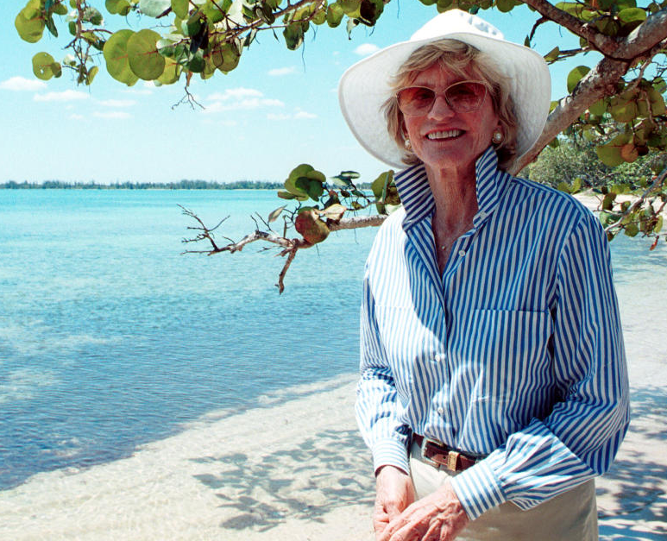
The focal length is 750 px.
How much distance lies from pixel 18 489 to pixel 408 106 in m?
6.11

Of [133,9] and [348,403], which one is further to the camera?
[348,403]

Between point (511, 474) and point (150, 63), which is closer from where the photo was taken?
point (511, 474)

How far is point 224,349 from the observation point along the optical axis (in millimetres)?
13520

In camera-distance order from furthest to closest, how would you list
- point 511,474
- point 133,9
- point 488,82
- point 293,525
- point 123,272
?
point 123,272, point 293,525, point 133,9, point 488,82, point 511,474

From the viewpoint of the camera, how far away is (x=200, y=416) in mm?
8951

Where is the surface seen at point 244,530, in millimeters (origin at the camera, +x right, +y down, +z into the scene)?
(-622, 1817, 5240)

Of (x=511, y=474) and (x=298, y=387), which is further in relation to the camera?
(x=298, y=387)

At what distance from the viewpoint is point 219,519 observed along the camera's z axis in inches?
216

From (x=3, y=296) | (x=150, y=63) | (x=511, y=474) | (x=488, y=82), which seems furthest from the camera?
(x=3, y=296)

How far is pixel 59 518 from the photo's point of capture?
574cm

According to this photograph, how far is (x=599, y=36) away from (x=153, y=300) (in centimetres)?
1945

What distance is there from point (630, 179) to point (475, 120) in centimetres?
482

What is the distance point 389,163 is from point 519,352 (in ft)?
2.31

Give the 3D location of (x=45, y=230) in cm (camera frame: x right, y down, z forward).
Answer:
(-2083, -286, 5453)

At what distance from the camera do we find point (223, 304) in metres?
19.7

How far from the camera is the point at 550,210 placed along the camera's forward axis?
145 centimetres

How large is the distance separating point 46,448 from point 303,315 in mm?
9678

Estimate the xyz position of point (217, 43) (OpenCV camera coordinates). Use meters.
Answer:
(-0.37, -0.73, 2.42)

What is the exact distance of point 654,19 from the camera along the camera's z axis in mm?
2554

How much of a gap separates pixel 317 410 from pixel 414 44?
297 inches

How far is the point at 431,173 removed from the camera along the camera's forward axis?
5.68 ft

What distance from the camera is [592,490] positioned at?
1.54m
